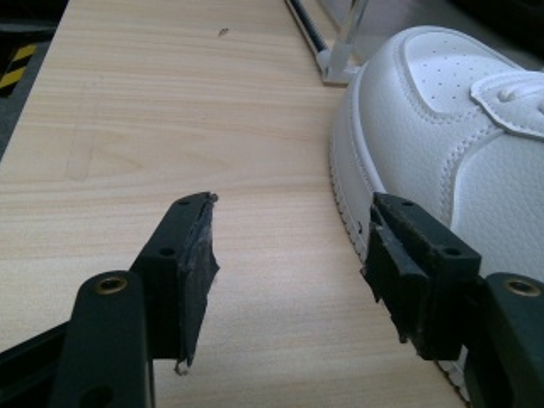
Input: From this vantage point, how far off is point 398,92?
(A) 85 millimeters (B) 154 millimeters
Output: B
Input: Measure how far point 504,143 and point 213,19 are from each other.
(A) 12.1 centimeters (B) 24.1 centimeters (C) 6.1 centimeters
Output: B
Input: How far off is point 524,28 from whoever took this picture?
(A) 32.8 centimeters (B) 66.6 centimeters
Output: A
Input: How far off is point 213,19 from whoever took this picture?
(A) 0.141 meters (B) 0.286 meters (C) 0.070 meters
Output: B
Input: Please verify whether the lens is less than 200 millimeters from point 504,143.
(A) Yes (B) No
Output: A
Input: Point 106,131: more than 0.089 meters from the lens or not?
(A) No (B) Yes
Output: B
